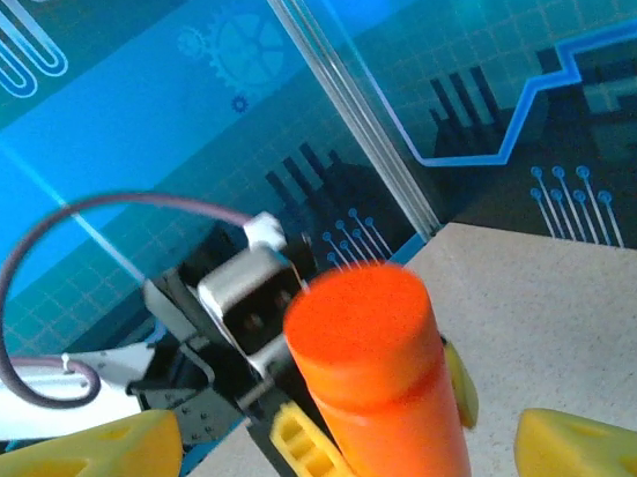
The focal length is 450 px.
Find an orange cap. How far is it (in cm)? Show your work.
Position in the image: (363, 337)
Opposite edges: (294, 357), (433, 313)
Size in pixels = √((433 − 294)² + (357 − 313)²) = 146 px
Real size ≈ 4.7 cm
Distance from the camera = focal length × real size ÷ size in pixels = 450 × 4.7 ÷ 146 = 14.5 cm
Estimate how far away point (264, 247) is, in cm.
21.7
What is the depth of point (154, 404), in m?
0.312
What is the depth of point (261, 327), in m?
0.216
